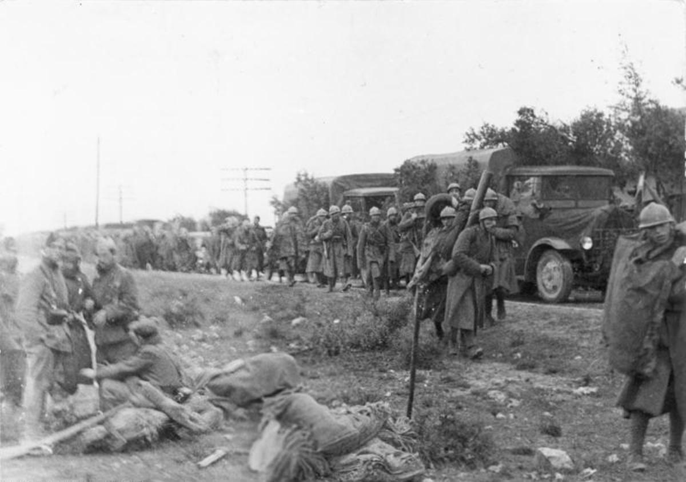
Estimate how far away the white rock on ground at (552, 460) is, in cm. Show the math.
Endpoints: (535, 457), (573, 462)
True span ~ 24.8 cm
Span in pixels = sqrt((573 - 535)**2 + (462 - 457)**2) = 38 px
Focal length ~ 900 px
Distance from the camera = focal length * true span / span in pixels = 900 * 24.8 / 38 = 587.4 cm
